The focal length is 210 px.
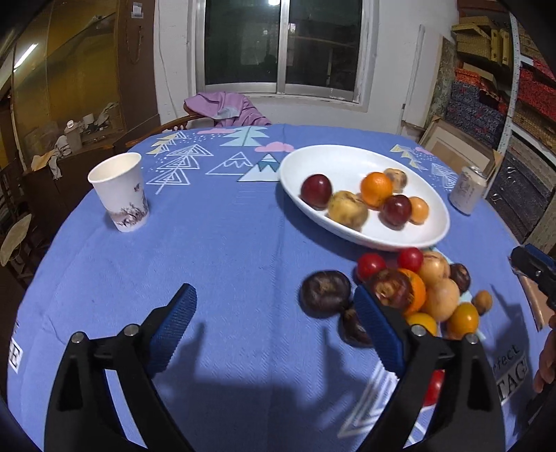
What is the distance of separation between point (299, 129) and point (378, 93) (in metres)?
1.084

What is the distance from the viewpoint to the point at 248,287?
18.5cm

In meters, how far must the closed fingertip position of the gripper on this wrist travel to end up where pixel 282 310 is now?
0.052

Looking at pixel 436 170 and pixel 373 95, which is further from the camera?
pixel 373 95

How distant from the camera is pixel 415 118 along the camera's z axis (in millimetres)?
1152

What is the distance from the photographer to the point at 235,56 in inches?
40.94

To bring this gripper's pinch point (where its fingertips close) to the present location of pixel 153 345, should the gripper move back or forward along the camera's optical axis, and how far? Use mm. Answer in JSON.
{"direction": "back", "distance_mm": 69}

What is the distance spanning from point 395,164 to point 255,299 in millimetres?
340

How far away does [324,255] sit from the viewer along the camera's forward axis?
0.710 ft

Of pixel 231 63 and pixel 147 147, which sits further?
pixel 231 63

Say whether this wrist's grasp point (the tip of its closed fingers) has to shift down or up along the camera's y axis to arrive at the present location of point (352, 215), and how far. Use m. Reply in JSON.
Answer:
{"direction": "up", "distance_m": 0.049}

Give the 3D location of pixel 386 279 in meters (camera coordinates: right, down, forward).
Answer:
(0.084, 0.037, 0.141)

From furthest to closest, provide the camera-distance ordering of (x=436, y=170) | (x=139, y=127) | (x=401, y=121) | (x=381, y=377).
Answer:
(x=401, y=121) → (x=139, y=127) → (x=436, y=170) → (x=381, y=377)

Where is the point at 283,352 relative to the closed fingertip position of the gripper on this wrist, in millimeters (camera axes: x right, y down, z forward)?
(7, 58, 12)

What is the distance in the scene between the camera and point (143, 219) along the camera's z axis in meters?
0.237

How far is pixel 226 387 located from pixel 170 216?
0.693 feet

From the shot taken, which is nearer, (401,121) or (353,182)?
(353,182)

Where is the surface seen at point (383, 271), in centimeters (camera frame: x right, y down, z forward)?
(8.4, 3.2, 14.7)

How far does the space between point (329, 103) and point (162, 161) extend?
1197 millimetres

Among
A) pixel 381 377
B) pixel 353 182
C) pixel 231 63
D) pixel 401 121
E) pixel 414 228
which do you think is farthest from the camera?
pixel 401 121

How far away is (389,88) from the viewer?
3.460 ft

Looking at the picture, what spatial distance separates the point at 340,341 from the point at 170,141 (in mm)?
525

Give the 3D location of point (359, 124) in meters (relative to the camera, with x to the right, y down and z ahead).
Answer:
(0.577, -0.716, 1.252)

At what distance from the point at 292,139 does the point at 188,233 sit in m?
0.329

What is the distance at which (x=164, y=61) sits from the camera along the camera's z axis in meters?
0.872

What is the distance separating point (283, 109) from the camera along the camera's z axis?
1.204m

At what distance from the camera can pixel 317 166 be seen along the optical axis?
1.109 ft
